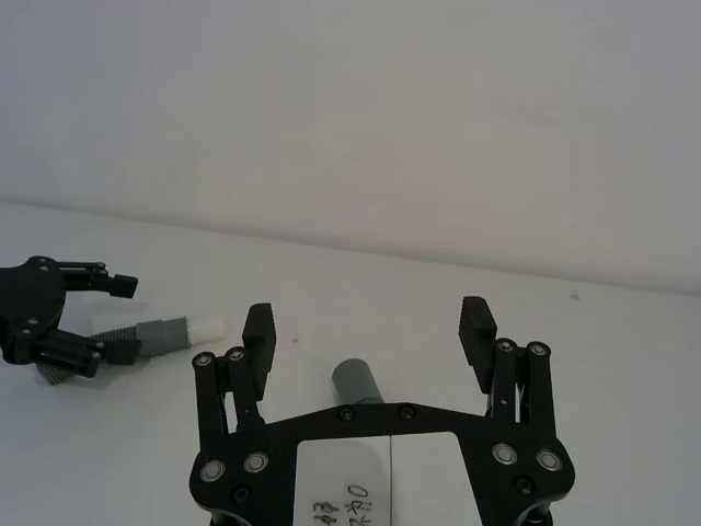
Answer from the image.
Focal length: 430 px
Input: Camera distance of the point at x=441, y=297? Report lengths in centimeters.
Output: 38.9 centimeters or so.
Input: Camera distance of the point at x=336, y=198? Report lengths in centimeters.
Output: 44.9 centimeters or so.
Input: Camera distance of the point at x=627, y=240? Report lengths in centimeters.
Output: 38.8 centimeters or so.
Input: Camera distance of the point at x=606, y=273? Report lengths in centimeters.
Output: 40.7 centimeters or so.
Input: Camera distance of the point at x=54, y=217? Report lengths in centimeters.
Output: 52.3 centimeters or so.
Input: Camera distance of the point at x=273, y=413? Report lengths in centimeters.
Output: 28.8 centimeters or so.
